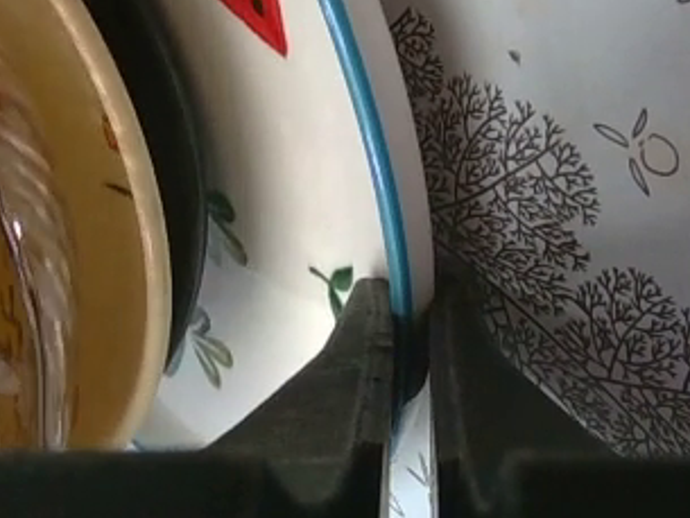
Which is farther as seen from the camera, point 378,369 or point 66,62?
point 66,62

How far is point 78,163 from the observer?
0.145 metres

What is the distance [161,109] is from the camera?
6.40 inches

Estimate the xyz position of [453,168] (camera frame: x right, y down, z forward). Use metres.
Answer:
(0.017, -0.014, 0.138)

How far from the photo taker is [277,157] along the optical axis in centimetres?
15.8

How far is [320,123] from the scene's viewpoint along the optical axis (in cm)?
14.6

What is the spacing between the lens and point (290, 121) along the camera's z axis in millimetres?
151

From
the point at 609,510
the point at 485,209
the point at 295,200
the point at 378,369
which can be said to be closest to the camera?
the point at 609,510

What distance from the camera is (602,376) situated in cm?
13.2

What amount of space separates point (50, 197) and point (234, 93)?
1.44 inches

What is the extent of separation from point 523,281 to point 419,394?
30 millimetres

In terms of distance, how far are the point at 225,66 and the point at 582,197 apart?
71mm

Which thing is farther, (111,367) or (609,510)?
(111,367)

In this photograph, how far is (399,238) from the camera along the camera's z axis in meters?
0.131

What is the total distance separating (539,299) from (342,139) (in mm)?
41

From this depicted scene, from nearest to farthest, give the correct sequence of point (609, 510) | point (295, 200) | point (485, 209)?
point (609, 510), point (485, 209), point (295, 200)

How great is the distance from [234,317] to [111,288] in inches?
1.56

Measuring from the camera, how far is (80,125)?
14.3 cm

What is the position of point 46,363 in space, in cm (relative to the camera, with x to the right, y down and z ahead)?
(-4.8, 1.6, 14.9)

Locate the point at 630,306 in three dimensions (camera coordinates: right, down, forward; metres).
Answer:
(0.040, 0.007, 0.122)

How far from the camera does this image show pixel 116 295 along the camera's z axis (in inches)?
6.08

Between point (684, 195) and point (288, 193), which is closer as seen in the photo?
point (684, 195)

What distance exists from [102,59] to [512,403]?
0.087 meters
